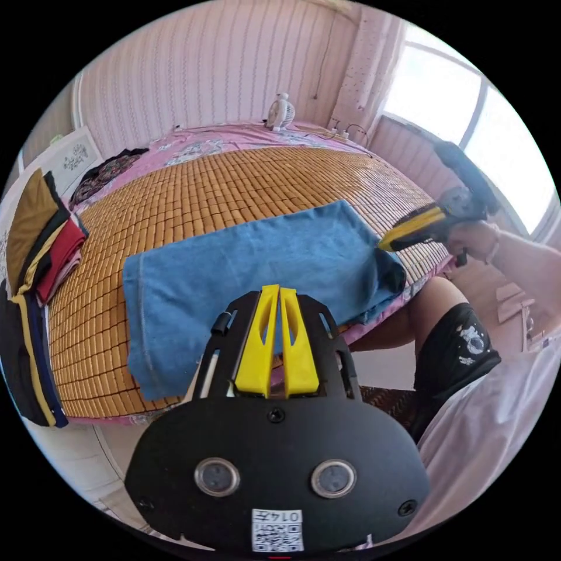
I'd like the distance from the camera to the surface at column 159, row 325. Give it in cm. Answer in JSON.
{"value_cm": 22.4}
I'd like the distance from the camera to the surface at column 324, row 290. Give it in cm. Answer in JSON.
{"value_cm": 31.7}
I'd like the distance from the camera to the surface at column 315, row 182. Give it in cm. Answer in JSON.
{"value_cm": 58.0}
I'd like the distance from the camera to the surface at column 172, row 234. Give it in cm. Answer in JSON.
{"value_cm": 37.8}
